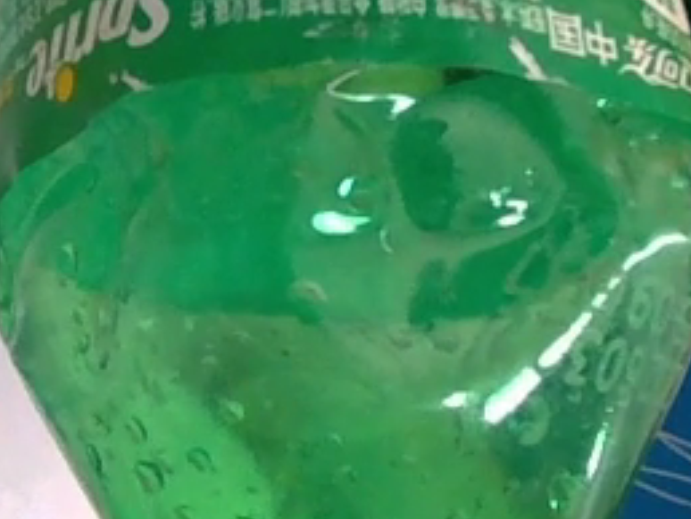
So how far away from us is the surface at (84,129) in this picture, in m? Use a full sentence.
The surface at (84,129) lies at roughly 0.074 m from the camera.
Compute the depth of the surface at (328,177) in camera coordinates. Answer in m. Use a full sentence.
The scene depth at the surface at (328,177) is 0.071 m.
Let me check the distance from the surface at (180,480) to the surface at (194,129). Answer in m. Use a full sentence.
As the crow flies, the surface at (180,480) to the surface at (194,129) is 0.025 m.
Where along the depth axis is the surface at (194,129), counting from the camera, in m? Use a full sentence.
The surface at (194,129) has a depth from the camera of 0.071 m.
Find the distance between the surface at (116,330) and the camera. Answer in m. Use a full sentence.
The surface at (116,330) has a depth from the camera of 0.075 m.
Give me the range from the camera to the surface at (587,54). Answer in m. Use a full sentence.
In this image, the depth of the surface at (587,54) is roughly 0.073 m.
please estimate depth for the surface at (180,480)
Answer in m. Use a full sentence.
The surface at (180,480) has a depth from the camera of 0.075 m.
